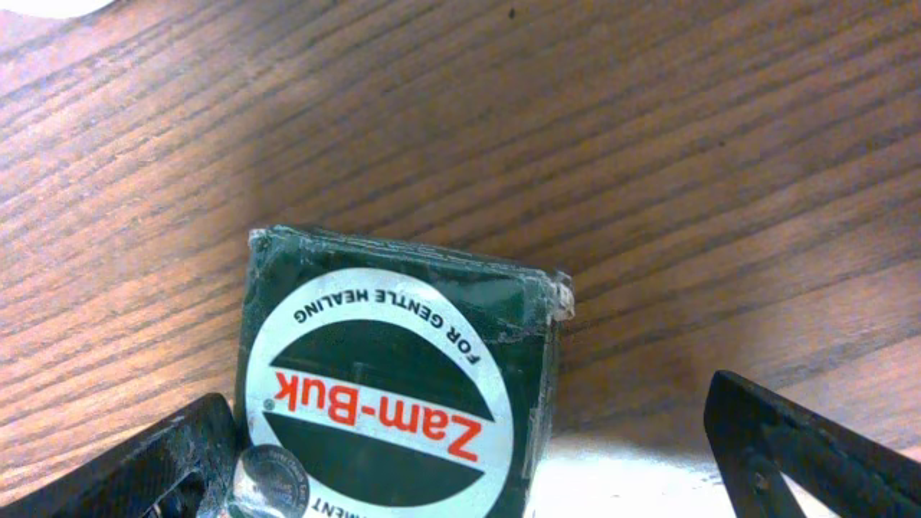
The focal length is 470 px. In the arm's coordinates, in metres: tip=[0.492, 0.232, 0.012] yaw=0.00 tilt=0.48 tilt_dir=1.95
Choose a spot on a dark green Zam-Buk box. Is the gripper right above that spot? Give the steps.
Dark green Zam-Buk box: at (396, 376)
Spot straight below the gripper: (455, 428)
Gap right in the picture ≈ -0.009 m
Gap up in the picture ≈ 0.012 m
Picture right, in the arm's axes = (cos(yaw), sin(yaw)) = (cos(0.00), sin(0.00)) = (1.000, 0.000)
Picture up, in the arm's axes = (-sin(yaw), cos(yaw)) = (0.000, 1.000)
Move = gap right × picture right + gap up × picture up = -0.009 × (1.000, 0.000) + 0.012 × (0.000, 1.000) = (-0.009, 0.012) m
New position = tip + move = (0.492, 0.232) + (-0.009, 0.012) = (0.483, 0.244) m
Length of the move = √((-0.009)² + 0.012²) = 0.015 m
Lined up (within 0.02 m)? 0.015 < 0.02, so yes
